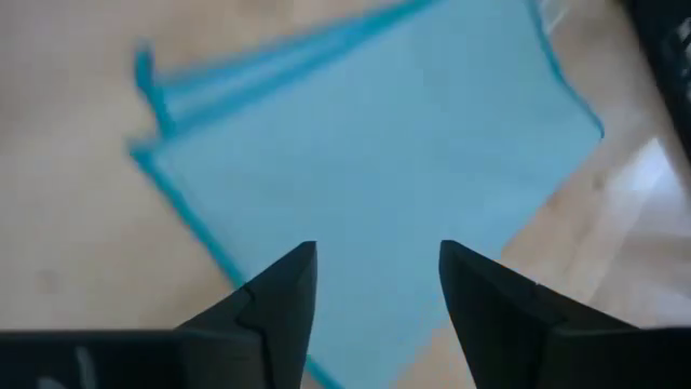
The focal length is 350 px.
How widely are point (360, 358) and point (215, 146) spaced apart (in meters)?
0.151

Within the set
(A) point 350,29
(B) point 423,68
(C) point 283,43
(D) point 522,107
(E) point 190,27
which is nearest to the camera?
(E) point 190,27

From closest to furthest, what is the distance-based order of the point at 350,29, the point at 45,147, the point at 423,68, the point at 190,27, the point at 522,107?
the point at 45,147 → the point at 190,27 → the point at 350,29 → the point at 423,68 → the point at 522,107

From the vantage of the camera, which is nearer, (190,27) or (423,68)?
(190,27)

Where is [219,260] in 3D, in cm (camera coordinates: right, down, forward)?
(-6.7, 3.3, 18.2)

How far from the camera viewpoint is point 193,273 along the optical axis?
17.6 cm

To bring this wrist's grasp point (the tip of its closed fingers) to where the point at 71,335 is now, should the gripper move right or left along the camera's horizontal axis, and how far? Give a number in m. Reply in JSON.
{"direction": "left", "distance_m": 0.038}

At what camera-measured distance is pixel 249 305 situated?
0.066 metres

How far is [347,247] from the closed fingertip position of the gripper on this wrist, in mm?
110

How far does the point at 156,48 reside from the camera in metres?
0.179

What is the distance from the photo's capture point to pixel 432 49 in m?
0.272

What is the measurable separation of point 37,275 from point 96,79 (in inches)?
3.61

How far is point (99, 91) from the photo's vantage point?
0.541 ft

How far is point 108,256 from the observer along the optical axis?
0.160 m

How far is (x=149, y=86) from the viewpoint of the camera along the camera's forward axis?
0.175m

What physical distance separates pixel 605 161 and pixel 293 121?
35.3 cm

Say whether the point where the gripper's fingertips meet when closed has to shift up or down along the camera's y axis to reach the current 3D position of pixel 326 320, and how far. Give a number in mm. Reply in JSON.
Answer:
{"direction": "down", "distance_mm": 53}

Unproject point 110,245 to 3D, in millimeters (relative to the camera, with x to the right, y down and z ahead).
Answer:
(-110, 22, 160)

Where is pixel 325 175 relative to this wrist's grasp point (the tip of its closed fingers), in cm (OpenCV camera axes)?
(-2.4, -3.3, 10.7)

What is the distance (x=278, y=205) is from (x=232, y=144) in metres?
0.042

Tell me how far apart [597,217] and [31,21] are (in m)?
0.458

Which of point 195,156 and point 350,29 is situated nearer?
point 195,156

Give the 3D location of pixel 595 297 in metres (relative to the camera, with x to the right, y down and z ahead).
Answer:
(0.243, 0.098, 0.340)

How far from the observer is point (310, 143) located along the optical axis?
21.4 cm

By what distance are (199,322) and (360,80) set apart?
20.6 centimetres

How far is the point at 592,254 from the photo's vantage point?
13.59 inches

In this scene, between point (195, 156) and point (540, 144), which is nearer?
point (195, 156)
